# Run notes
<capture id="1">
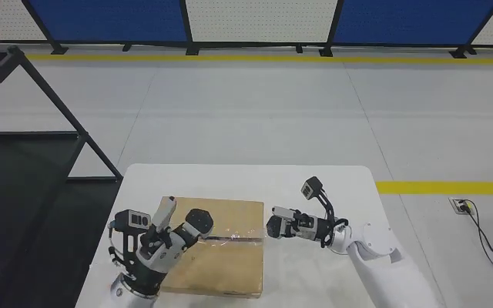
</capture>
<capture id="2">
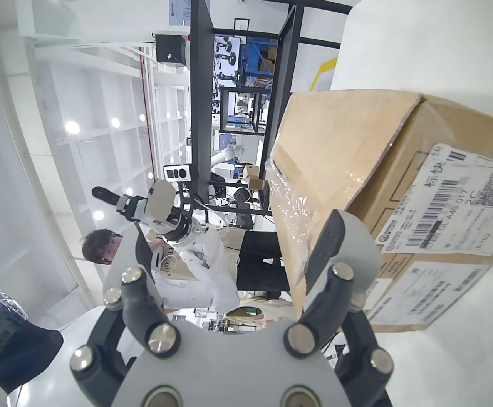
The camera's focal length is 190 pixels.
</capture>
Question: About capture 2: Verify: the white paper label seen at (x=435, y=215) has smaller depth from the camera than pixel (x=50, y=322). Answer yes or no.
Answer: Yes

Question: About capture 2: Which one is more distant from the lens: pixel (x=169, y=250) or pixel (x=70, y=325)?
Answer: pixel (x=169, y=250)

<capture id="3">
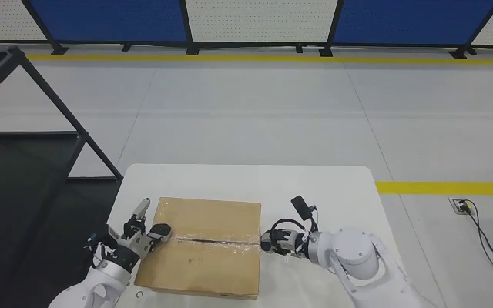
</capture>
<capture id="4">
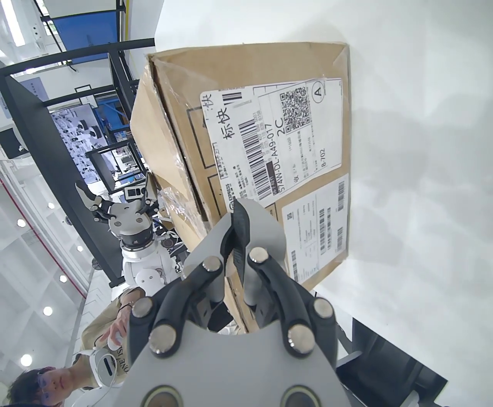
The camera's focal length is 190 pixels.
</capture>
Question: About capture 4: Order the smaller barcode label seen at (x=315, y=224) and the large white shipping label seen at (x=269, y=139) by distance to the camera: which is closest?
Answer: large white shipping label

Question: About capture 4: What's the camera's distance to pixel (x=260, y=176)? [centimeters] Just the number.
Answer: 14

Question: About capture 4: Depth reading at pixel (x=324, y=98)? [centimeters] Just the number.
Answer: 15

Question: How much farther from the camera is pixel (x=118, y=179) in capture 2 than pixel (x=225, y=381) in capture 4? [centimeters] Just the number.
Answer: 480

